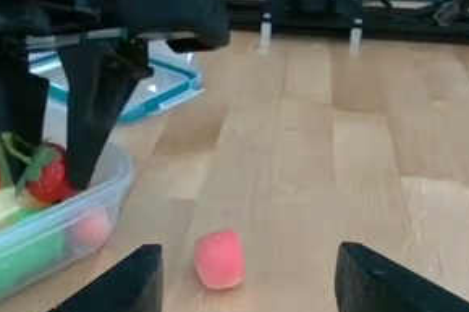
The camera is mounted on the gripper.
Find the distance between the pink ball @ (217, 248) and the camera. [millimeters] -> 282 mm
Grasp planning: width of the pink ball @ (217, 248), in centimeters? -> 2.6 cm
